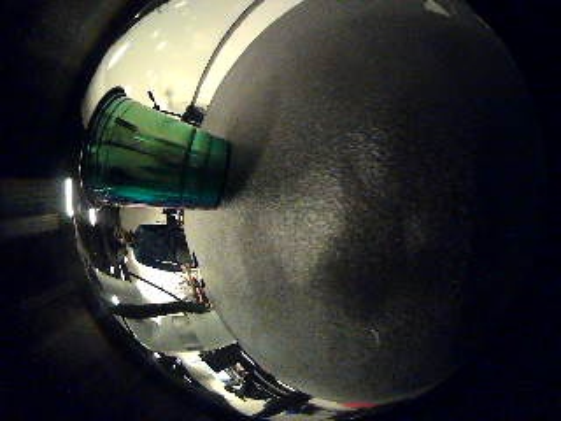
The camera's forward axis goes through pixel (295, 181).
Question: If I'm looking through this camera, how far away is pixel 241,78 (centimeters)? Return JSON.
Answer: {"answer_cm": 18}

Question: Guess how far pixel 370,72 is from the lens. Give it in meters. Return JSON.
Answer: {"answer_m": 0.04}

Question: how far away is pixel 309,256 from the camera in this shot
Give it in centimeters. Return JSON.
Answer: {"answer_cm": 4}

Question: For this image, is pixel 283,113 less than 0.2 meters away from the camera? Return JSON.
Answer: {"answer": true}

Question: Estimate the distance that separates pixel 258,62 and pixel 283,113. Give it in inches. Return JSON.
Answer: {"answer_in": 6}

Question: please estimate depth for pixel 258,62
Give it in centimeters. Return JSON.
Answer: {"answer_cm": 14}

